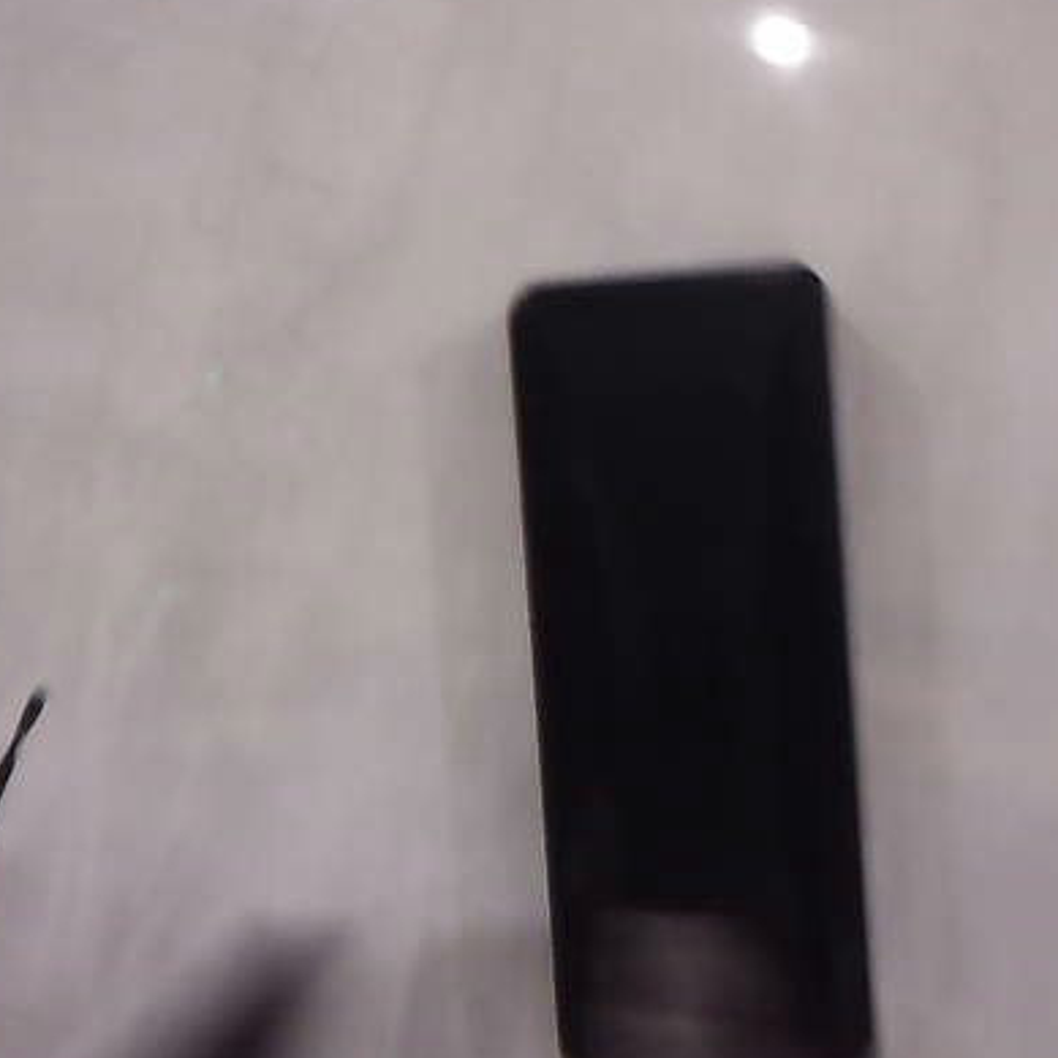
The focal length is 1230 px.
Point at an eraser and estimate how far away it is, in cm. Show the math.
Pixel: (694, 659)
Edge pixels: (538, 702), (853, 682)
Size in pixels = √((853 − 538)² + (702 − 682)²) = 316 px
Physical size ≈ 5.4 cm
Depth = focal length × physical size / size in pixels = 1230 × 5.4 / 316 = 21.0 cm
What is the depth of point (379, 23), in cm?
22.3
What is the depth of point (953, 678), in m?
0.211
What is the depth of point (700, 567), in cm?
20.6
